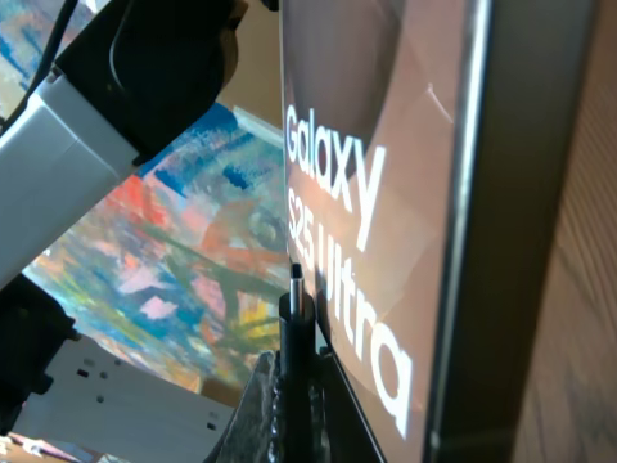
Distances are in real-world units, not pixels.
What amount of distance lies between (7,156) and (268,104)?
23.15 inches

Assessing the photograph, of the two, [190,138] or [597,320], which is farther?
[190,138]

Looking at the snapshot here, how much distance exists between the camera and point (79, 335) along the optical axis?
0.31 metres

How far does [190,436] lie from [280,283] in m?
0.81

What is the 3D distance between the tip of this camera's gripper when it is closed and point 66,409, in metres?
0.26

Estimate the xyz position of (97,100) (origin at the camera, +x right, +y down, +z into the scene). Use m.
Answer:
(-0.098, -0.060, 0.187)

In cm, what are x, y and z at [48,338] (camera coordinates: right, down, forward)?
(-18.9, 7.8, 29.1)

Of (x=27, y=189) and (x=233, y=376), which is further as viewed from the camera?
(x=233, y=376)

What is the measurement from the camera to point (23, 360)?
0.27 metres

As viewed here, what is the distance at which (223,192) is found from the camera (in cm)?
92.4

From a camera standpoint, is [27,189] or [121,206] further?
[121,206]

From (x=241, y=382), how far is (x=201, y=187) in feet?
3.11

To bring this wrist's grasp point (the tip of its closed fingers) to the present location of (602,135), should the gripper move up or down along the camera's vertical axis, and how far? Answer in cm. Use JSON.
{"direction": "up", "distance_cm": 12.8}

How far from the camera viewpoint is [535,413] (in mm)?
350

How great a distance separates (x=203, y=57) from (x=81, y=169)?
85mm

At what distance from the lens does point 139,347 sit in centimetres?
152.1

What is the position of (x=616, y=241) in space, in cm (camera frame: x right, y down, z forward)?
(25.4, 0.8, 35.6)

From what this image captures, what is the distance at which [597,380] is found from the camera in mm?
319

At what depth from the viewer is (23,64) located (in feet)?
2.45

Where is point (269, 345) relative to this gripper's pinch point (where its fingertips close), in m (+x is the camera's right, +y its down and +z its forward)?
(-0.124, 0.337, 1.263)

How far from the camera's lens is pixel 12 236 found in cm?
21.9

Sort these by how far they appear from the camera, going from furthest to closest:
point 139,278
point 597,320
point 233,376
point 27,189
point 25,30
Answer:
point 233,376 → point 139,278 → point 25,30 → point 597,320 → point 27,189

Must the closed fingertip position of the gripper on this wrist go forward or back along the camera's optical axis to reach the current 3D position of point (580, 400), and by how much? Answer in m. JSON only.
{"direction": "forward", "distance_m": 0.228}

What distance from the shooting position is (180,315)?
1.32 m

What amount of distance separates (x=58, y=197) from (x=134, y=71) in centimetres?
8.4

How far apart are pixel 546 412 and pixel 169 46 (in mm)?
374

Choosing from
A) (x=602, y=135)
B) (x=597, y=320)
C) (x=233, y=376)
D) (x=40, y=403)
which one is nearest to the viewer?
(x=40, y=403)
